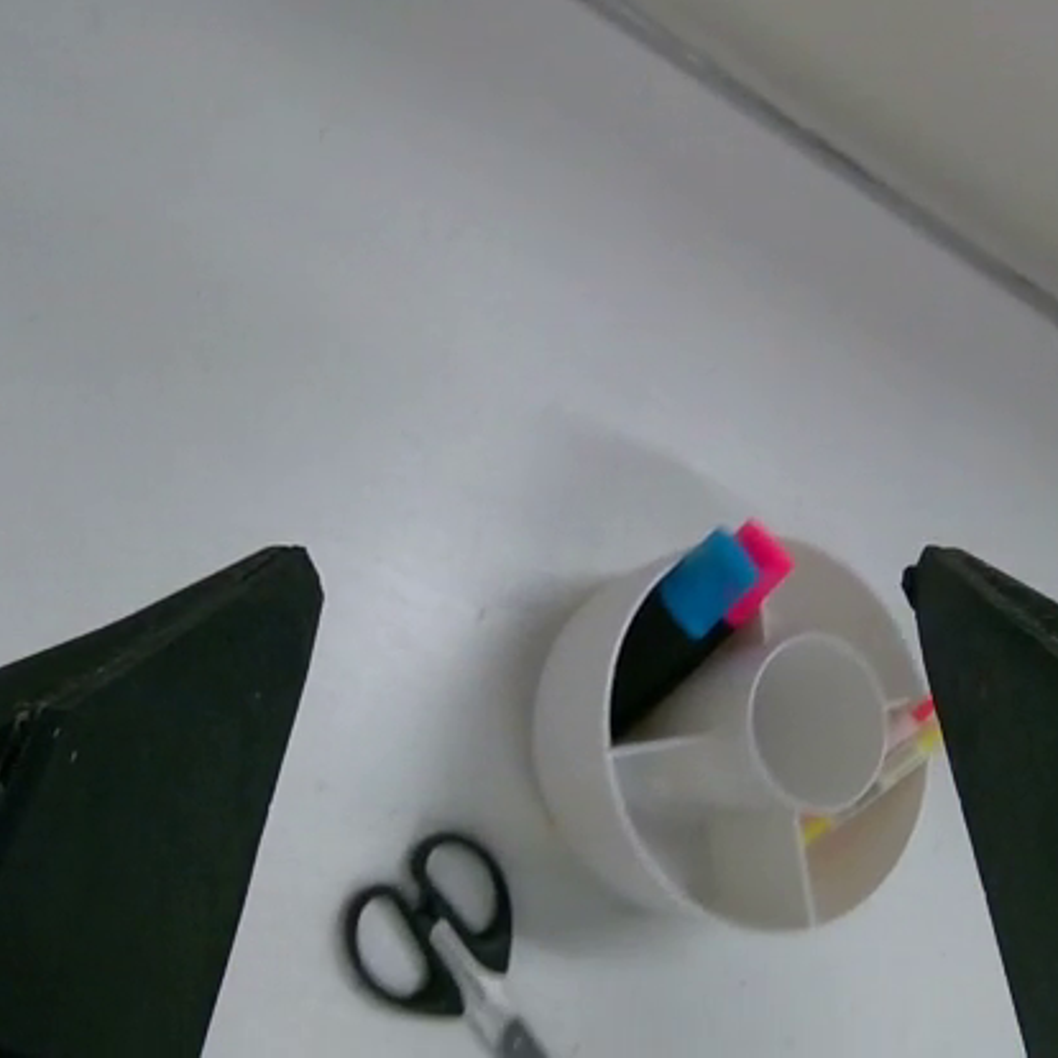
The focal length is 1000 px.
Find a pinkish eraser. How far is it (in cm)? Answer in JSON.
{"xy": [757, 540], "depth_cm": 37.6}
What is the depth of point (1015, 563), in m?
0.591
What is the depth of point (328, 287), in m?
0.434
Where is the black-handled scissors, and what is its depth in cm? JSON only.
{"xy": [468, 957], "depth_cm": 38.4}
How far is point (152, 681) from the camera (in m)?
0.102
